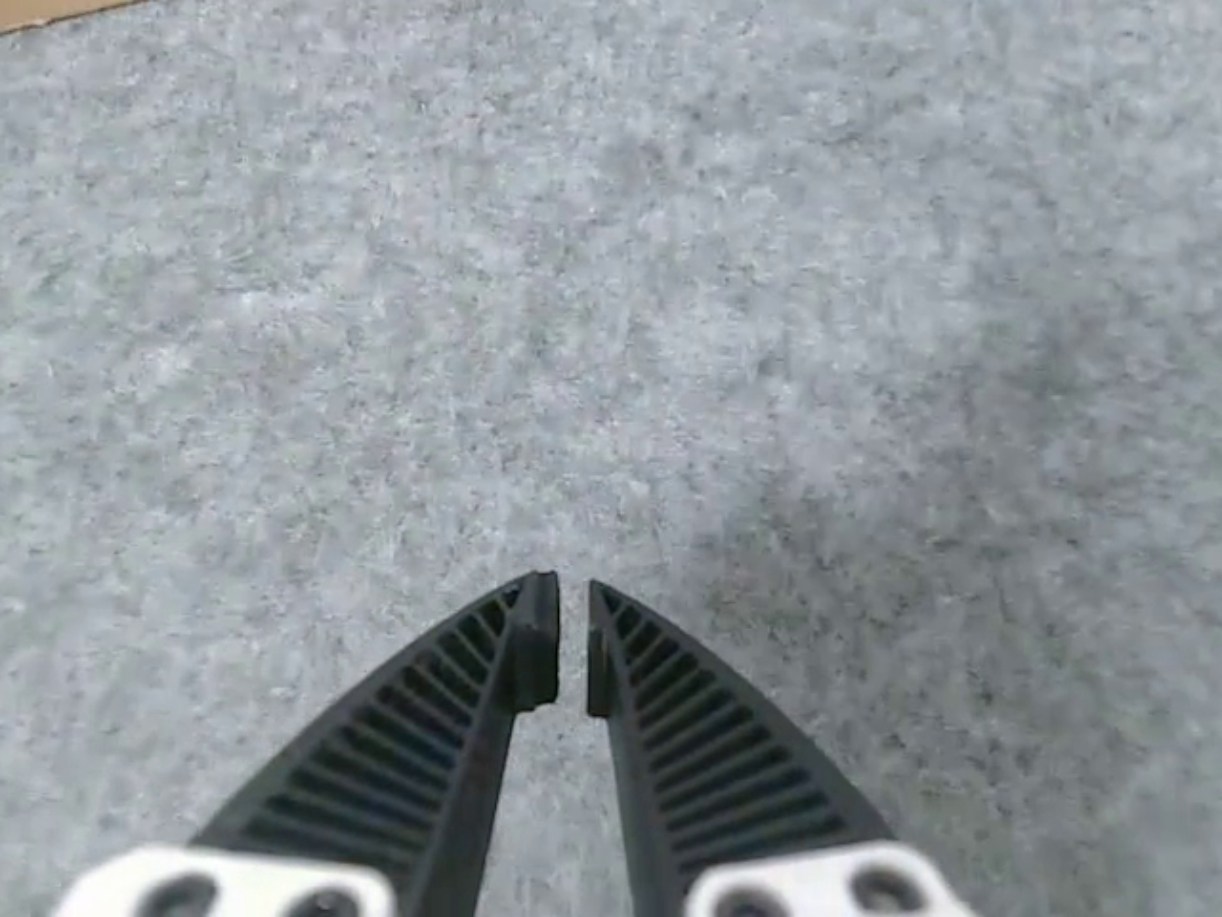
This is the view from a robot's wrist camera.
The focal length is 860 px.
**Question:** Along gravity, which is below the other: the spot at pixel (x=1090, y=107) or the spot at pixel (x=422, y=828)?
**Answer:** spot at pixel (x=1090, y=107)

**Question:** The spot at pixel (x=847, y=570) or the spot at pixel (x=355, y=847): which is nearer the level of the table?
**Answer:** spot at pixel (x=847, y=570)

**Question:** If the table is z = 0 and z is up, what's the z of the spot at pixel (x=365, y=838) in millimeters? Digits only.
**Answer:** 93

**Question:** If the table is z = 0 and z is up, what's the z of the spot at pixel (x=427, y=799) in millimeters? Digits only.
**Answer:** 88

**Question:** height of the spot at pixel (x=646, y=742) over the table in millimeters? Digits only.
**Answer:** 79

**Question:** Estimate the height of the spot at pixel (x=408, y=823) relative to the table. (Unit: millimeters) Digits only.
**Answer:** 91

